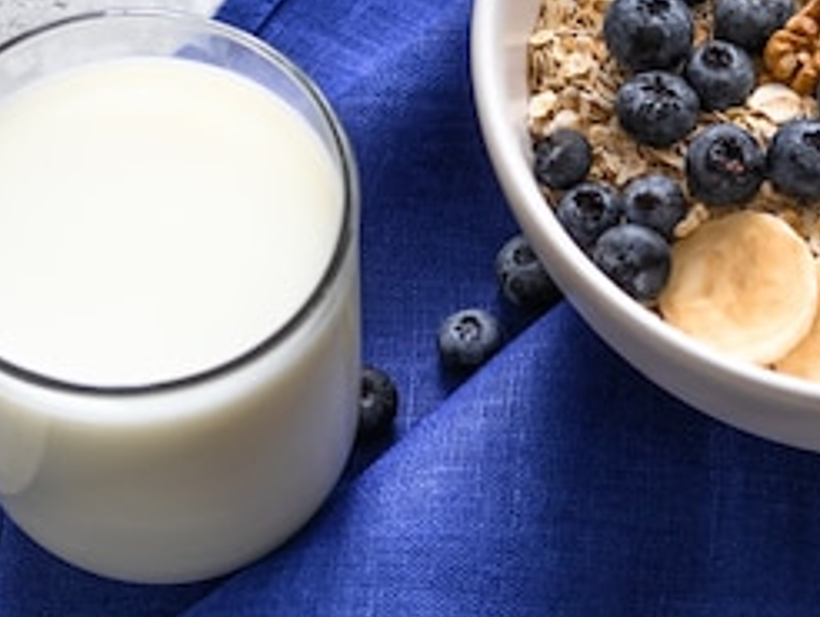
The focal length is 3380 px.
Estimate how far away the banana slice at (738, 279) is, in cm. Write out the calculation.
Opposite edges: (659, 298), (818, 298)
Real size ≈ 2.7 cm
Size in pixels = 818 - 659 = 159 px
Distance from the camera = focal length × real size / size in pixels = 3380 × 2.7 / 159 = 57.4 cm
